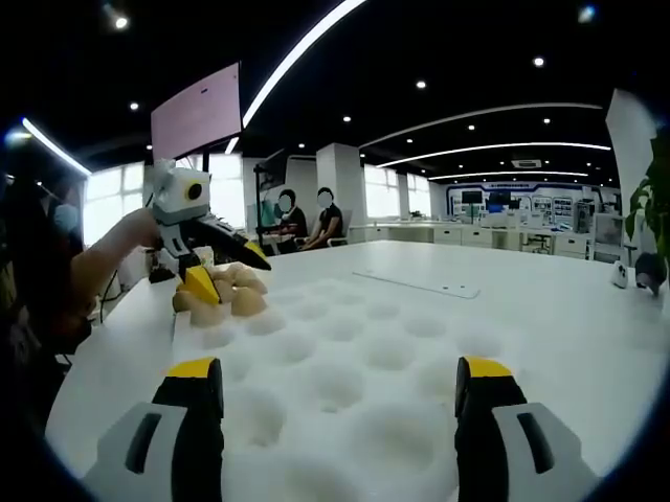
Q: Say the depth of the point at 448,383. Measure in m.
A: 0.10 m
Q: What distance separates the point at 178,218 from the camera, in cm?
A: 22 cm
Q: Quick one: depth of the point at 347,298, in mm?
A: 271 mm
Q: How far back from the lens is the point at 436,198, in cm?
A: 609 cm
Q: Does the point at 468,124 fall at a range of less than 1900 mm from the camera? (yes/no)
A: no
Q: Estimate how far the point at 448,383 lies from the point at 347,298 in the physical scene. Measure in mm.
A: 178 mm
